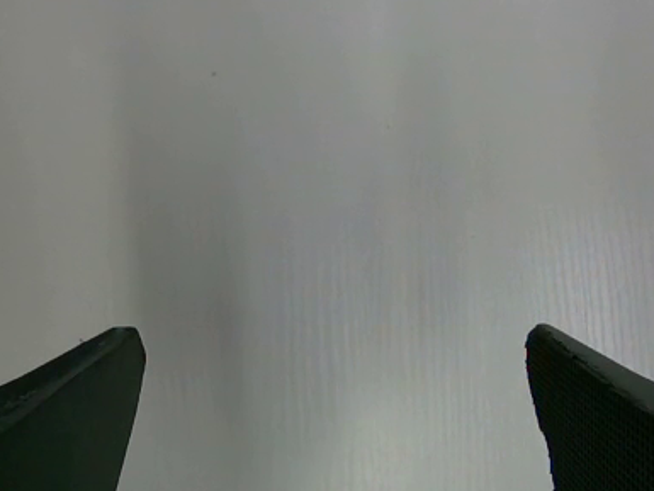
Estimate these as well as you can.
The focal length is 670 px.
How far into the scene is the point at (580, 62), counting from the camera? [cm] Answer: 31.8
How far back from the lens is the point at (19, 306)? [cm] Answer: 31.1
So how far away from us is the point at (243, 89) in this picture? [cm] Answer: 31.5
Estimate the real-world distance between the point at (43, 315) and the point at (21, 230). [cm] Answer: 4.1
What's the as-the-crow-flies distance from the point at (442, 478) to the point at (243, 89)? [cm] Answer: 20.7
